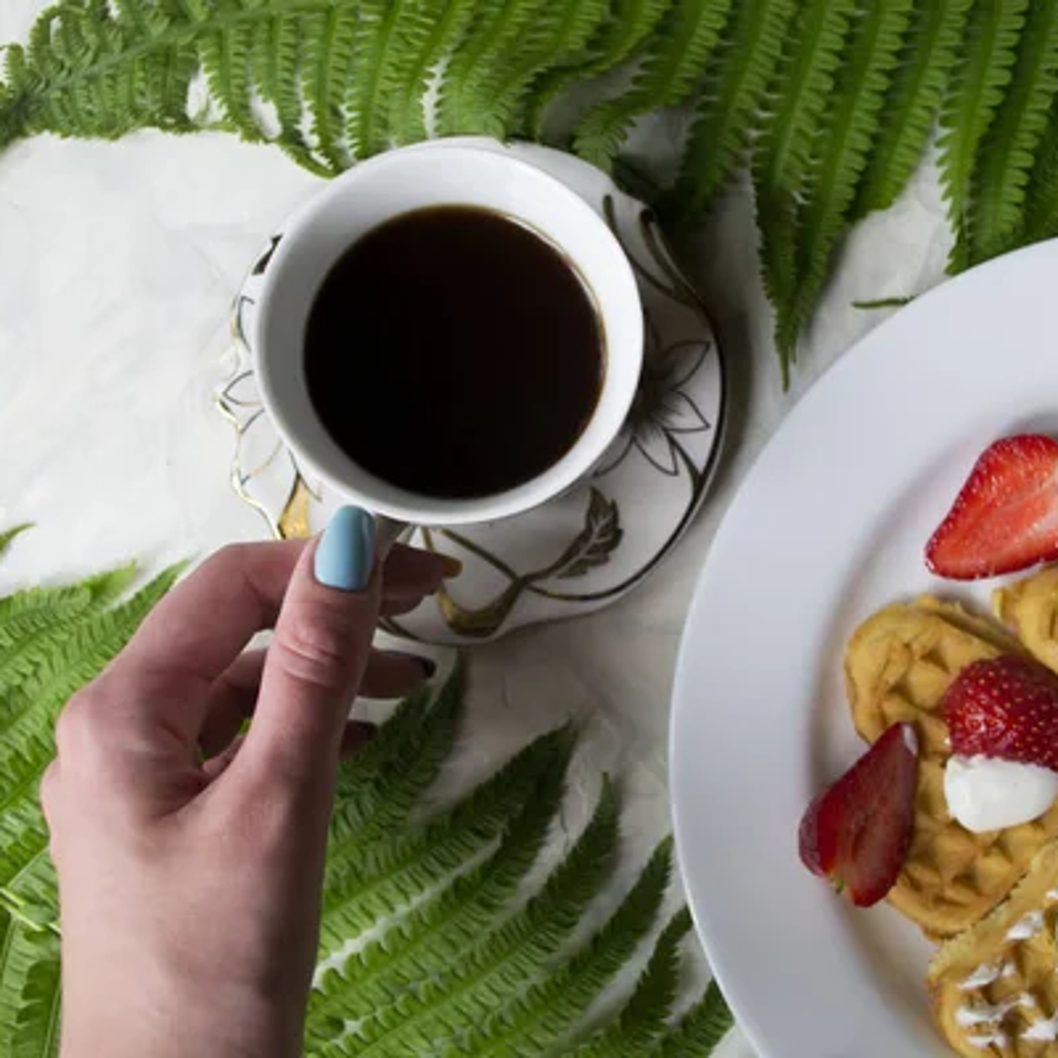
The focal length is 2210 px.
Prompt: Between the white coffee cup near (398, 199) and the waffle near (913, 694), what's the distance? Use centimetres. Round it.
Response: 16 cm.

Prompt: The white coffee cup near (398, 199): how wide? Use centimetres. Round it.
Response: 8 cm.

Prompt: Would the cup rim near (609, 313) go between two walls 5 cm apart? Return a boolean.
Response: False

